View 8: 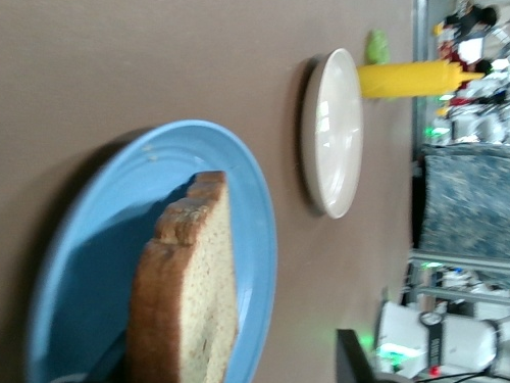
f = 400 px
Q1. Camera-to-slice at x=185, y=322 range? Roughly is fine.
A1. 5 inches, roughly.

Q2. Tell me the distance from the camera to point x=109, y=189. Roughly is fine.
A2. 7 inches or so.

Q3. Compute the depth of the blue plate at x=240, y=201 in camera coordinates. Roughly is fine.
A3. Looks like 11 inches.

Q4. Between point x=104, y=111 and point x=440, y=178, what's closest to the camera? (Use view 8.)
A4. Should be point x=104, y=111.

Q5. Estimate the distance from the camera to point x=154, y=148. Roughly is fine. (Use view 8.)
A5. Depth: 8 inches.

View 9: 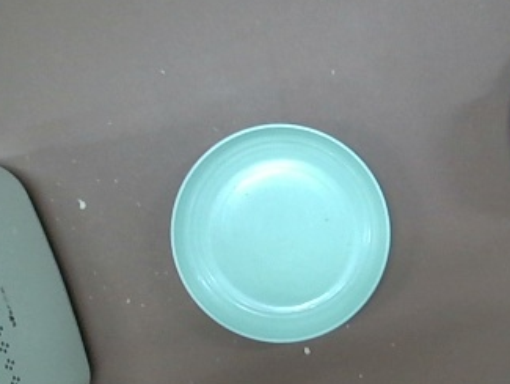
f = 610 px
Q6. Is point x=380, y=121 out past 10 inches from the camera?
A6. Yes

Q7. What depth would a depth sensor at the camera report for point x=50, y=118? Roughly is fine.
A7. Around 23 inches.

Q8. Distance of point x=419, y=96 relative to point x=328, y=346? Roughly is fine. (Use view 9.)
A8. Roughly 10 inches.

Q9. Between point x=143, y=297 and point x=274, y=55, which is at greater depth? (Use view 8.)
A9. It would be point x=274, y=55.

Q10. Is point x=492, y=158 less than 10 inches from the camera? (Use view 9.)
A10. No

